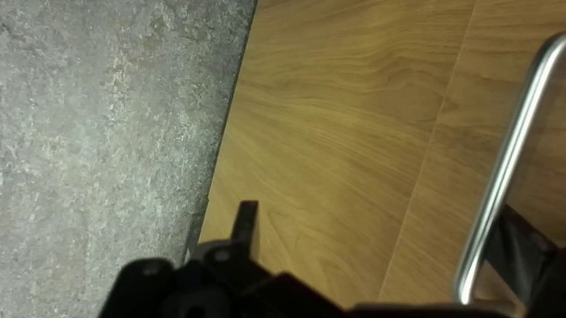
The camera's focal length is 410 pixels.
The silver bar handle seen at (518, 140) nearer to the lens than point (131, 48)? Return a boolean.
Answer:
true
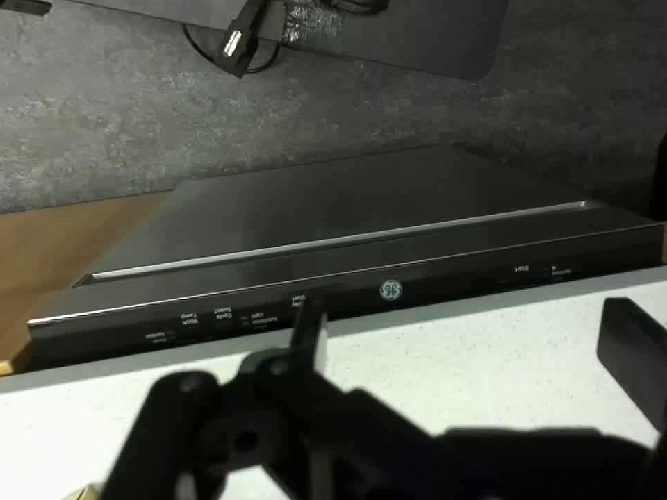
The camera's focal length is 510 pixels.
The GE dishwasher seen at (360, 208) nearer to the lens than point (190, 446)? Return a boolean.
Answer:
false
